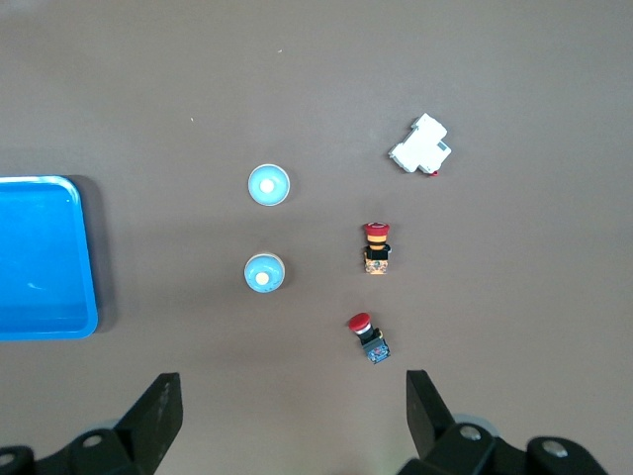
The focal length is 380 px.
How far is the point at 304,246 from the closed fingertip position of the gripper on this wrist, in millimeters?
454

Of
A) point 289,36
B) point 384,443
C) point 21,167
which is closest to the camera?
point 289,36

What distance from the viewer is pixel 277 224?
61.0 centimetres

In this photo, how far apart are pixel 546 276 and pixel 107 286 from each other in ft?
2.370

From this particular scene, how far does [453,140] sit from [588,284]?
1.075 feet

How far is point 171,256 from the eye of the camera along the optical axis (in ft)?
2.041

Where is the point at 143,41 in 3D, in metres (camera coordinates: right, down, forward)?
(-0.260, -0.294, 0.563)

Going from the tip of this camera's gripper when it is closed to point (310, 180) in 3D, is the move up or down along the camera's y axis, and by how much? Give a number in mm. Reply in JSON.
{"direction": "up", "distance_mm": 151}

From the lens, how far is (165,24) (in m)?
0.559

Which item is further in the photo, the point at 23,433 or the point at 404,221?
the point at 23,433

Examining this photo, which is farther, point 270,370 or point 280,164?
point 270,370

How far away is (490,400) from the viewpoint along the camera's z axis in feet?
2.163

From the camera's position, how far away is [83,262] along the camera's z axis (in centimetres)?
59.0

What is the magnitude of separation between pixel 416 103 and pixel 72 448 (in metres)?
0.578

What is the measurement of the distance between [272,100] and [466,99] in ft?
0.953

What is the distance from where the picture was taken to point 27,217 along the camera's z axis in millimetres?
609

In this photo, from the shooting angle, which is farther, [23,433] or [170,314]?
[23,433]

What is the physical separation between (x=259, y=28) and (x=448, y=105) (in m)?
0.302

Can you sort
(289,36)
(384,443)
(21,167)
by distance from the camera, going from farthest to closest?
1. (384,443)
2. (21,167)
3. (289,36)

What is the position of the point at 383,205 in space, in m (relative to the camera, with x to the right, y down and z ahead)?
(0.101, -0.053, 0.601)

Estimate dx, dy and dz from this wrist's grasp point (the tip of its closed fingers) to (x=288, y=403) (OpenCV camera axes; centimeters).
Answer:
(-4.3, 22.7, 50.4)

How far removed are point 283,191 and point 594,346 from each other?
22.80 inches

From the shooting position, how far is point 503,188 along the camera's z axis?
0.593m

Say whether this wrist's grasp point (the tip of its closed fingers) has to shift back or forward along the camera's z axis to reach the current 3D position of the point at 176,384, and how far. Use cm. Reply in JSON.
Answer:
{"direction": "back", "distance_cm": 1.9}

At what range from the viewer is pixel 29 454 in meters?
0.101

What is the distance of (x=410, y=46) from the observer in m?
0.557

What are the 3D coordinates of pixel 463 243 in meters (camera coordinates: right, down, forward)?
(0.231, 0.008, 0.610)
